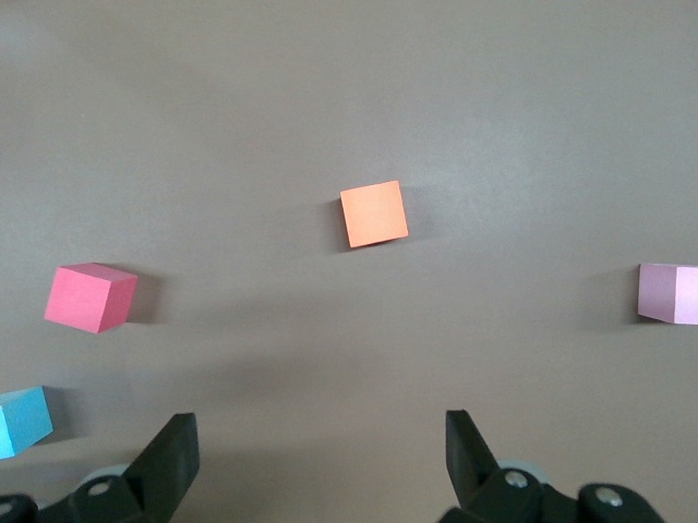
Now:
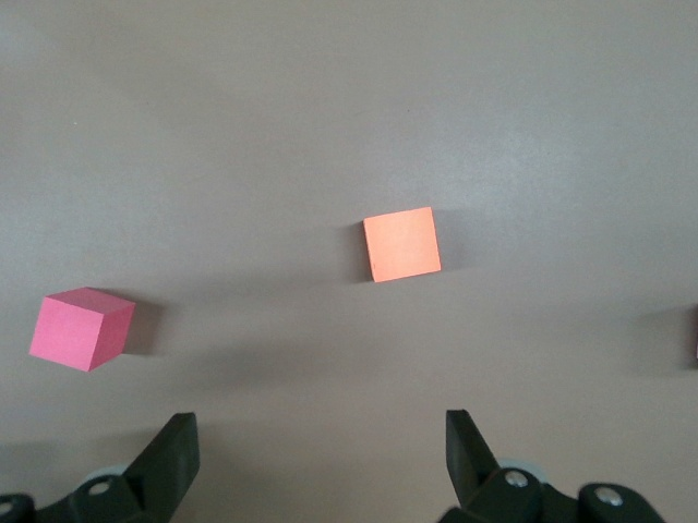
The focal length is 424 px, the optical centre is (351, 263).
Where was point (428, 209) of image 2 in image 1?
[395, 183]
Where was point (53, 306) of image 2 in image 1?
[65, 276]
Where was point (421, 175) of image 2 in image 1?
[391, 157]
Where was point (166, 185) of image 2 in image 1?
[164, 169]
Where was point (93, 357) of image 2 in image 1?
[101, 321]
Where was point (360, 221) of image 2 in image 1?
[338, 196]
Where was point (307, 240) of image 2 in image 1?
[291, 215]
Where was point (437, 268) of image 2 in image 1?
[405, 234]
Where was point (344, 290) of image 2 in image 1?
[325, 260]
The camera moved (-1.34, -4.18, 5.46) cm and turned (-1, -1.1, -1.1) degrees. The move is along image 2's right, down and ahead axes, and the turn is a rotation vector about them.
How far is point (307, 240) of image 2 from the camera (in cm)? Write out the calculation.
In image 1: (291, 215)
Lens distortion: small
With the camera's turn undone = (291, 215) rotated by (1, 1.1, 1.1) degrees = (300, 207)
Shift in y = 207 - 240 = -33 px
Pixels from centre = 207 - 263 = -56 px
Depth = (focal length × move down - pixels from centre × move ahead) / shift = (424 × (-4.18) - (-56) × 5.46) / (-33) = (-1772.32 - (-305.76)) / (-33) = -1466.56 / (-33) = 44.4 cm
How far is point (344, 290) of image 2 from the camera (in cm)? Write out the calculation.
In image 1: (325, 260)
Lens distortion: small
With the camera's turn undone = (325, 260) rotated by (1, 1.1, 1.1) degrees = (333, 252)
Shift in y = 252 - 290 = -38 px
Pixels from centre = 252 - 263 = -11 px
Depth = (focal length × move down - pixels from centre × move ahead) / shift = (424 × (-4.18) - (-11) × 5.46) / (-38) = (-1772.32 - (-60.06)) / (-38) = -1712.26 / (-38) = 45.1 cm
